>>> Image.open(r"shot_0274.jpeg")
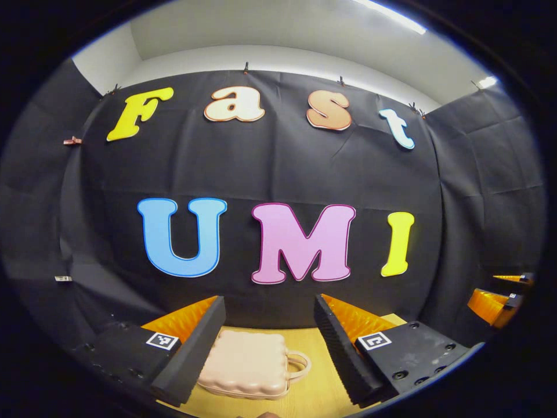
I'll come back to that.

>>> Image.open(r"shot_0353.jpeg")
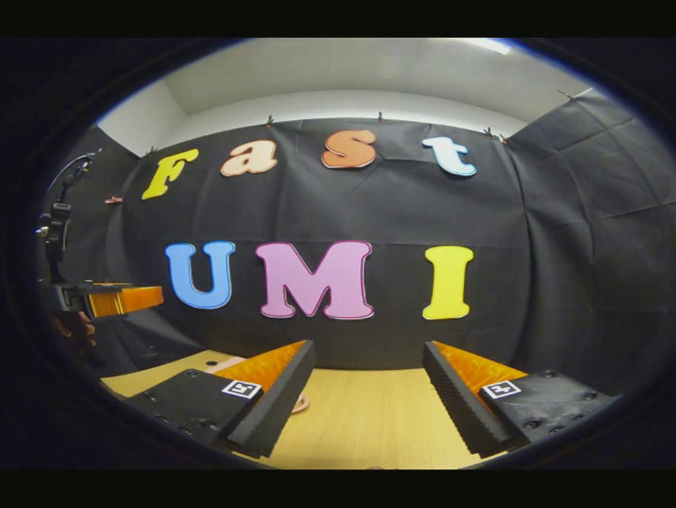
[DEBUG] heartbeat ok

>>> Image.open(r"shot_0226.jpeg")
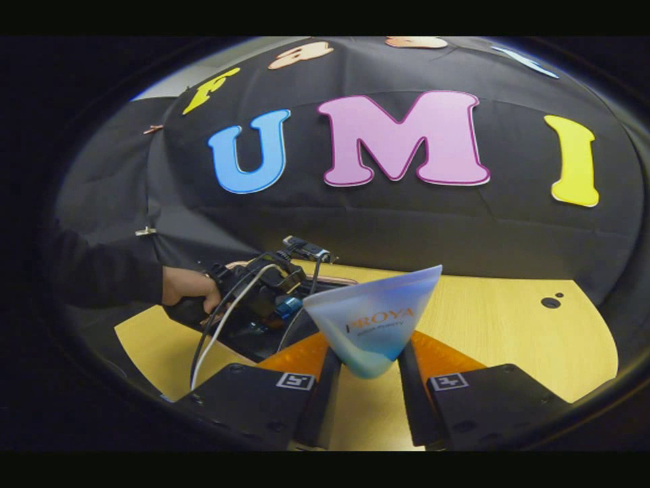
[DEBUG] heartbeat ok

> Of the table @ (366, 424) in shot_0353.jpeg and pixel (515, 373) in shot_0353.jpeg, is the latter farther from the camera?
nope
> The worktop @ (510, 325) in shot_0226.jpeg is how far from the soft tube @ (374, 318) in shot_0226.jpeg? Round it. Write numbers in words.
thirty-eight centimetres
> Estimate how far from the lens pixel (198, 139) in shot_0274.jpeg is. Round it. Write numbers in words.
sixty centimetres
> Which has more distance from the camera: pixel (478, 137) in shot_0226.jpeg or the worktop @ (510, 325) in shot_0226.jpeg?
pixel (478, 137) in shot_0226.jpeg
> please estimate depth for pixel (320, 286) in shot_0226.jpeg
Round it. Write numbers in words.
forty-five centimetres
